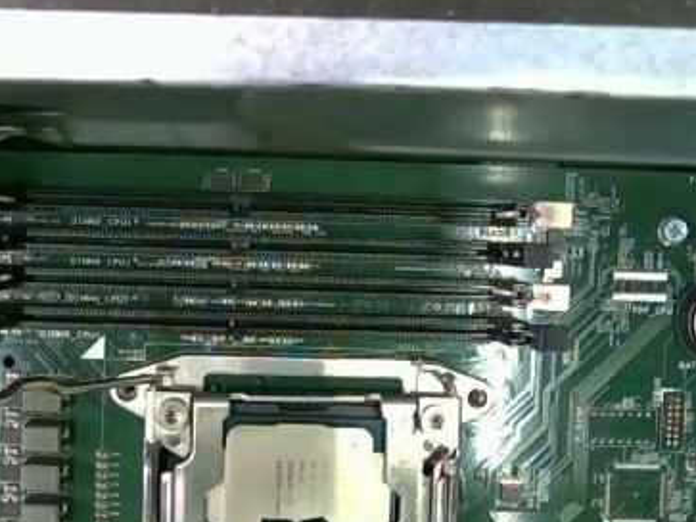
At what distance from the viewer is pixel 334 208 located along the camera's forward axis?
203 millimetres

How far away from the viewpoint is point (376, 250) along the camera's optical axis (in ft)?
0.67

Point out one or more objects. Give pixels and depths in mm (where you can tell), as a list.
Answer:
- silvery cpu cover [183,484]: 194 mm
- thin metal lever wire [75,388]

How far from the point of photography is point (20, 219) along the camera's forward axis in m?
0.19

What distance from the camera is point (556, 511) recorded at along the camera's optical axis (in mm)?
217

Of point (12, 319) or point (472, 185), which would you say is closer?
point (12, 319)

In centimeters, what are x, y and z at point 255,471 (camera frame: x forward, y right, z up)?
(19.5, -2.4, -5.4)

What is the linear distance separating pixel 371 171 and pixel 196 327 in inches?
2.43

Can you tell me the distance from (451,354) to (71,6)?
17.1cm

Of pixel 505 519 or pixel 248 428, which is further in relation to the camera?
pixel 505 519

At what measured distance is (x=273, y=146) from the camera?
0.634ft

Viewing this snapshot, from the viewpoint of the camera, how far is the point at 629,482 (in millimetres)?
220

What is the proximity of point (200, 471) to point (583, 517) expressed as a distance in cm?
10.6

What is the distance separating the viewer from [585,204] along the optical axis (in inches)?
8.47

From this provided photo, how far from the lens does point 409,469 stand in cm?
20.4

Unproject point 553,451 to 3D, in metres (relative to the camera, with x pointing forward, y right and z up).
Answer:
(0.216, 0.055, -0.052)

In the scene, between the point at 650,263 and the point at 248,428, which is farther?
the point at 650,263
